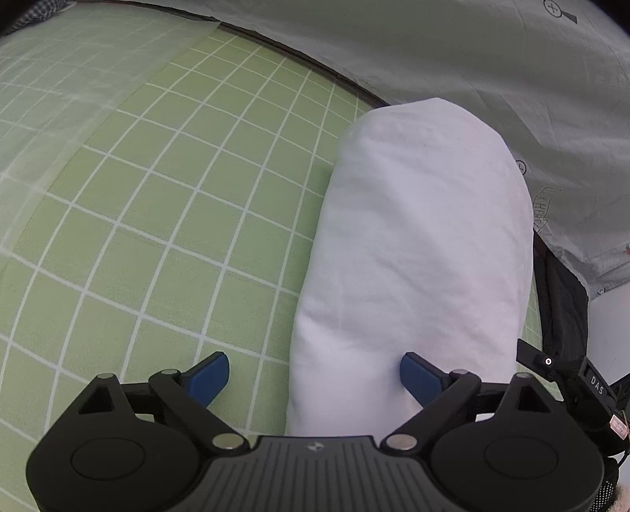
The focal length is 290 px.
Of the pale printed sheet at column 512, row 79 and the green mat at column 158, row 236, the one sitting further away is the pale printed sheet.
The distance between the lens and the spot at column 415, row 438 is 2.4 in.
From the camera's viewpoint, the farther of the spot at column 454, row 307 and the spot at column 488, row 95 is the spot at column 488, row 95.
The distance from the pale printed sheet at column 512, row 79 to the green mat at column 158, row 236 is 17.7 in.
